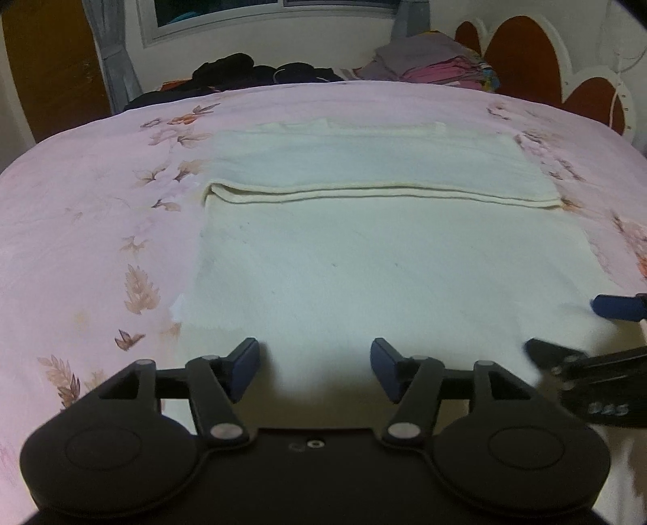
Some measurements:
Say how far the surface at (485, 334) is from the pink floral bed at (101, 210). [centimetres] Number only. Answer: 36.6
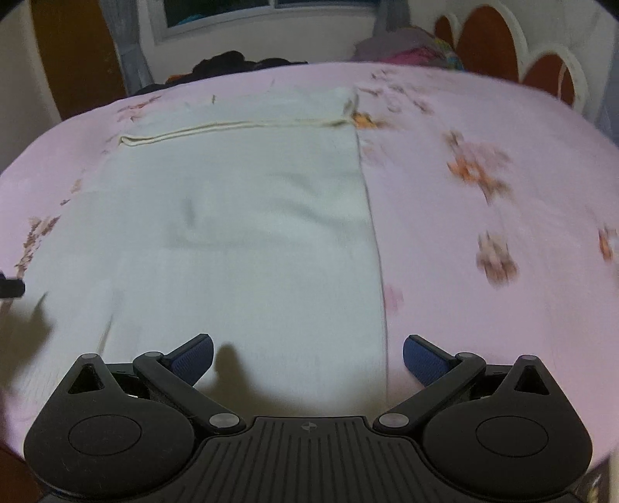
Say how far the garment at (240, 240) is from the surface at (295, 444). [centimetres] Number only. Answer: 19.1
